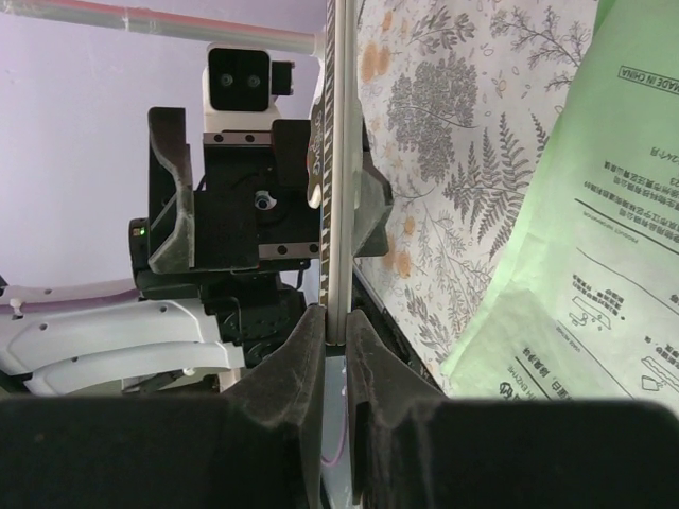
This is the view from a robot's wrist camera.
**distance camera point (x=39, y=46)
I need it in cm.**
55.5 cm

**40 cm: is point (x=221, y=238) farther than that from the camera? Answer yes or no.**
no

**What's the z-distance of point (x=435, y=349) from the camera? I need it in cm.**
39.6 cm

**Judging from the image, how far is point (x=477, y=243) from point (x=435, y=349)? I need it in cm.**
10.9 cm

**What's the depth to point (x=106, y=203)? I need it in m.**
0.668 m

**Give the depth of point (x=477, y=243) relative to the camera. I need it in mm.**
339 mm

